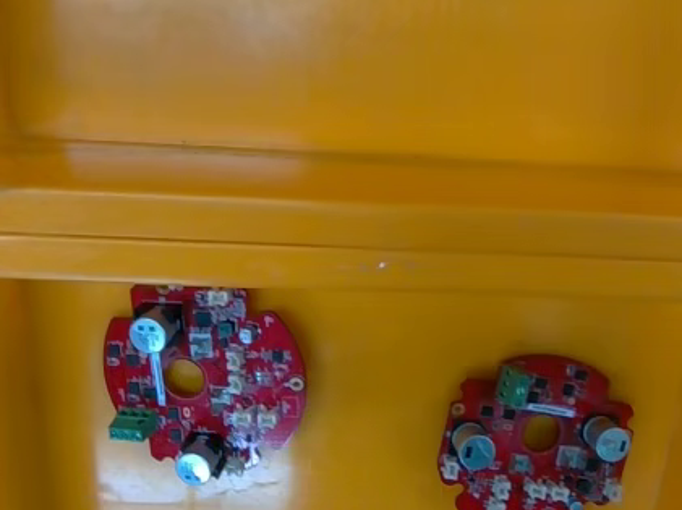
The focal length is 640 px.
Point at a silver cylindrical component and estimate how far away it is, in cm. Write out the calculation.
Pixel: (611, 444)
Edge pixels: (594, 451), (619, 426)
Size in the image = √((619 - 594)² + (451 - 426)²) = 35 px
Real size ≈ 1.6 cm
Depth = focal length × real size / size in the image = 640 × 1.6 / 35 = 29.3 cm
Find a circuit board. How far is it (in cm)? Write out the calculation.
Pixel: (533, 441)
Edge pixels: (441, 446), (629, 446)
Size in the image = 629 - 441 = 188 px
Real size ≈ 8.4 cm
Depth = focal length × real size / size in the image = 640 × 8.4 / 188 = 28.6 cm
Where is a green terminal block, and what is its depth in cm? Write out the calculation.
Pixel: (125, 426)
Edge pixels: (110, 425), (156, 425)
Size in the image = 156 - 110 = 46 px
Real size ≈ 1.9 cm
Depth = focal length × real size / size in the image = 640 × 1.9 / 46 = 26.4 cm
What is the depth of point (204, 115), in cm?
25.2
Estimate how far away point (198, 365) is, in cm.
27.5
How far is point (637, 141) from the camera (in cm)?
26.5
